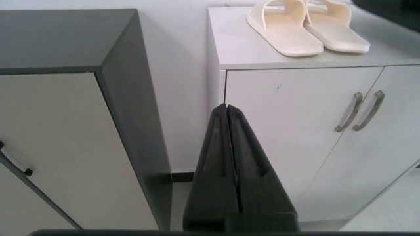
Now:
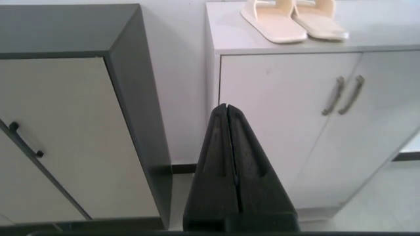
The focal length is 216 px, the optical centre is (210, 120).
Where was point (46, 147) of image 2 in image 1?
[35, 164]
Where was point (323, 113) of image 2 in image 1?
[336, 130]
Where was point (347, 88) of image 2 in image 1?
[365, 104]
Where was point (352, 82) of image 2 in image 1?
[371, 98]
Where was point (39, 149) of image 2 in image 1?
[28, 167]
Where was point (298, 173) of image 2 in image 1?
[306, 188]
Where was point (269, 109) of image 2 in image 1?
[278, 126]
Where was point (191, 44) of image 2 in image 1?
[192, 51]
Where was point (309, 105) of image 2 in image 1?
[322, 121]
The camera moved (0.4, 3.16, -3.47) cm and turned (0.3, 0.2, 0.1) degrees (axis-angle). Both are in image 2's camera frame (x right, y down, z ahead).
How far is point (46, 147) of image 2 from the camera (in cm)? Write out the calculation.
In image 1: (35, 164)
Lens distortion: small
With the camera's turn undone = (35, 164) rotated by (-0.3, -0.2, -0.1) degrees = (34, 166)
Disparity in y = 166 - 147 = 19 px
Pixels from centre = 166 - 120 = 46 px
Depth = (focal length * move down - pixels from centre * move ahead) / disparity = (216 * 3.16 - 46 * (-3.47)) / 19 = (682.56 - (-159.62)) / 19 = 842.18 / 19 = 44.3 cm
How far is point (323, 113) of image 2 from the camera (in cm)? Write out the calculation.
In image 1: (336, 130)
Lens distortion: small
With the camera's turn undone = (336, 130) rotated by (-0.3, -0.2, -0.1) degrees = (335, 131)
Disparity in y = 131 - 113 = 18 px
Pixels from centre = 131 - 120 = 11 px
Depth = (focal length * move down - pixels from centre * move ahead) / disparity = (216 * 3.16 - 11 * (-3.47)) / 18 = (682.56 - (-38.17)) / 18 = 720.73 / 18 = 40.0 cm
